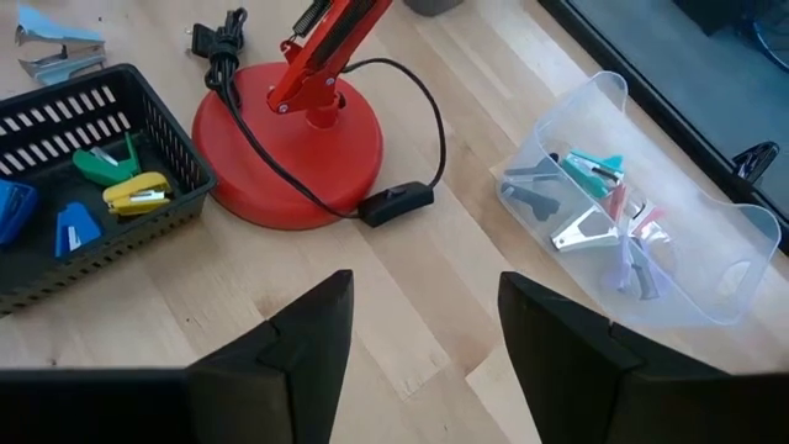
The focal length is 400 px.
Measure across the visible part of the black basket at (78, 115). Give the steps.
Actual size ≈ 11.2 cm
Edge pixels: (27, 94), (115, 260)
Size in pixels = √((115 − 27)² + (260 − 94)²) = 188 px
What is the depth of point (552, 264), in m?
0.350
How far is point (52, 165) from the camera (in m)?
0.276
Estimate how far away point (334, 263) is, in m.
0.303
